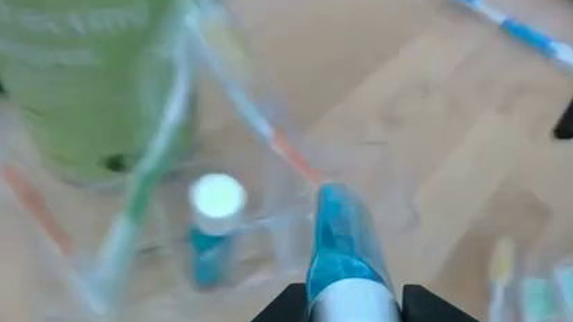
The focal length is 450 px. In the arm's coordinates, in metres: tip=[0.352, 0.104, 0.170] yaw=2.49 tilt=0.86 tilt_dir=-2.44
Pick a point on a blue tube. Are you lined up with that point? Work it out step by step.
Blue tube: pixel (345, 281)
Spot straight below the gripper: (355, 300)
Offset right in the picture ≈ -0.006 m
Offset up in the picture ≈ 0.001 m
Picture right, in the arm's axes = (cos(yaw), sin(yaw)) = (cos(2.49), sin(2.49)) = (-0.795, 0.606)
Picture up, in the arm's axes = (-sin(yaw), cos(yaw)) = (-0.606, -0.795)
Move = offset right × picture right + offset up × picture up = -0.006 × (-0.795, 0.606) + 0.001 × (-0.606, -0.795) = (0.004, -0.004) m
Goal = tip + move = (0.352, 0.104) + (0.004, -0.004) = (0.356, 0.100) m
Length of the move = √(0.004² + (-0.004)²) = 0.006 m
Lined up (within 0.02 m)? 0.006 < 0.02, so yes
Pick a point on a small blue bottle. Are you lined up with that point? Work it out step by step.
Small blue bottle: pixel (214, 224)
Spot straight below the gripper: (355, 300)
Offset right in the picture ≈ -0.036 m
Offset up in the picture ≈ 0.056 m
Picture right, in the arm's axes = (cos(yaw), sin(yaw)) = (cos(2.49), sin(2.49)) = (-0.795, 0.606)
Picture up, in the arm's axes = (-sin(yaw), cos(yaw)) = (-0.606, -0.795)
Move = offset right × picture right + offset up × picture up = -0.036 × (-0.795, 0.606) + 0.056 × (-0.606, -0.795) = (-0.005, -0.066) m
Goal = tip + move = (0.352, 0.104) + (-0.005, -0.066) = (0.347, 0.038) m
Length of the move = √((-0.005)² + (-0.066)²) = 0.066 m
Lined up (within 0.02 m)? 0.066 ≥ 0.02, so no
